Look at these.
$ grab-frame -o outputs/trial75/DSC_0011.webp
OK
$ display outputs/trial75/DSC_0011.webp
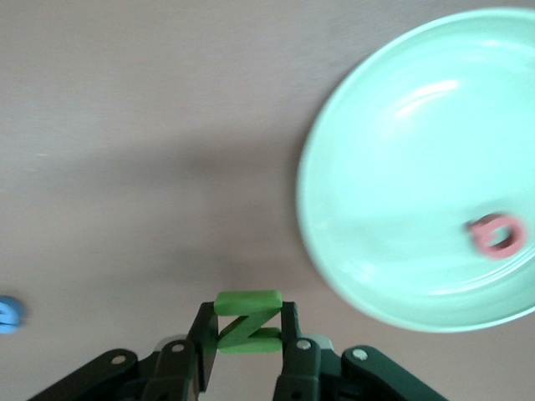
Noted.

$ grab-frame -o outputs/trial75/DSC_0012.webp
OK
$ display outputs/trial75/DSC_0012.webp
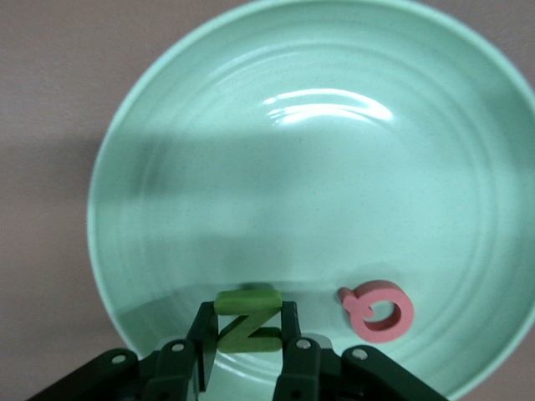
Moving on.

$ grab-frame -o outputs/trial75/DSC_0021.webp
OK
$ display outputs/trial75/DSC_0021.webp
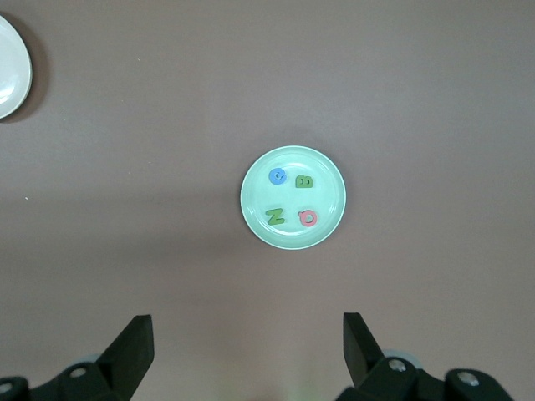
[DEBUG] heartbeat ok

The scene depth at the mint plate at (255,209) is 630 mm.
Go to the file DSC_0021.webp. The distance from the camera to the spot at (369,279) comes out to 657 mm.
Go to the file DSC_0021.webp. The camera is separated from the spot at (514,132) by 608 mm.
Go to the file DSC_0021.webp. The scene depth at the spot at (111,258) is 655 mm.
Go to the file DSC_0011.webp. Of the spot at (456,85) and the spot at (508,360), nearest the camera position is the spot at (456,85).
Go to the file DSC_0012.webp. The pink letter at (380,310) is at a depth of 163 mm.
